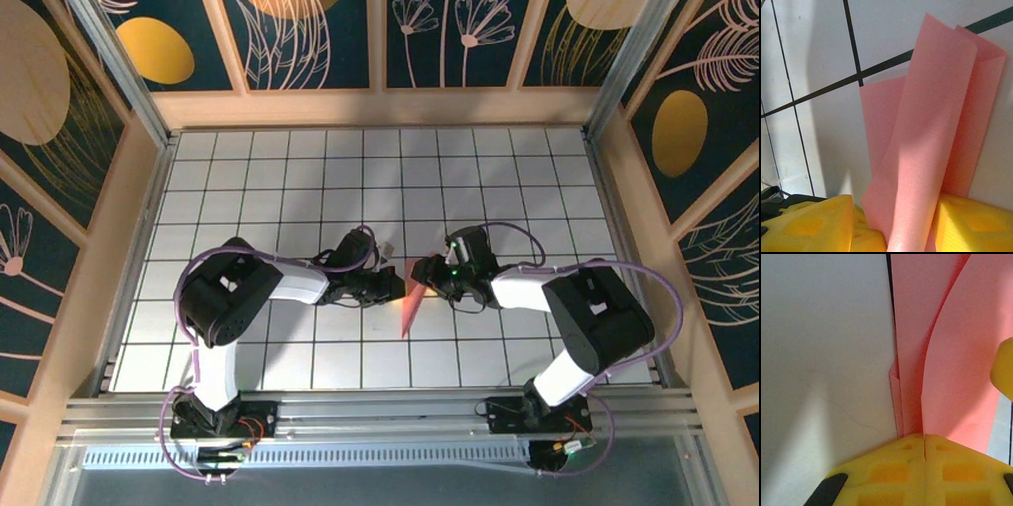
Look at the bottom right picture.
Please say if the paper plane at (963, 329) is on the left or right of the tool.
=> Right
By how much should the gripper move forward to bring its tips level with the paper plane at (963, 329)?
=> 30 mm
